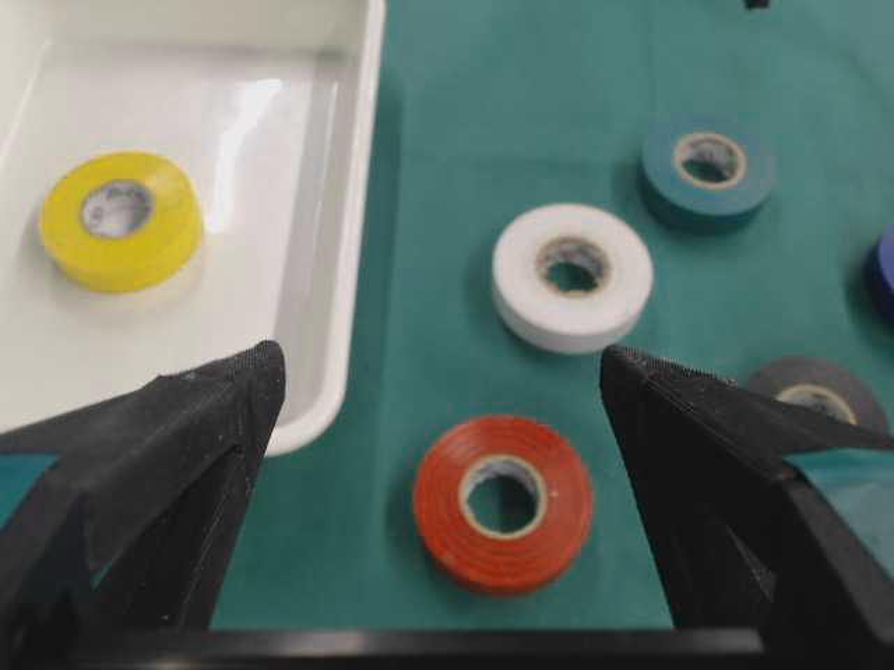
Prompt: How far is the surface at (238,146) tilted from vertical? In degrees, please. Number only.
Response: 90

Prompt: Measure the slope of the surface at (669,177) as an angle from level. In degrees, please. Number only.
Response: 3

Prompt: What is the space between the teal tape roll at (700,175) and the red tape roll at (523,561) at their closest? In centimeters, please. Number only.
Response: 14.1

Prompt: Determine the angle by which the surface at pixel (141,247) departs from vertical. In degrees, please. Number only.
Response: 84

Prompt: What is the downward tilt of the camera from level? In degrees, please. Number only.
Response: 60

